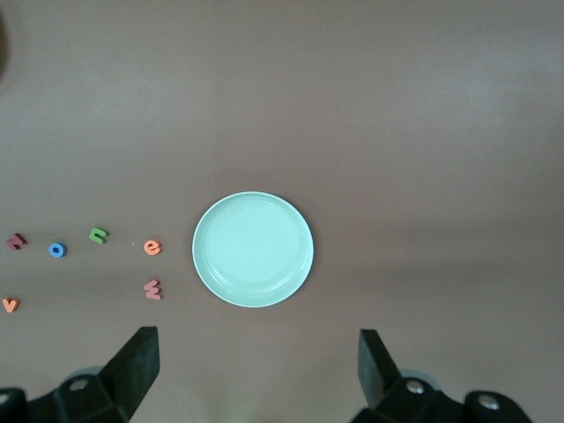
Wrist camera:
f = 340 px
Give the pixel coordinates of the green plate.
(254,248)
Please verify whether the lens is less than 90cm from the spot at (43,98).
yes
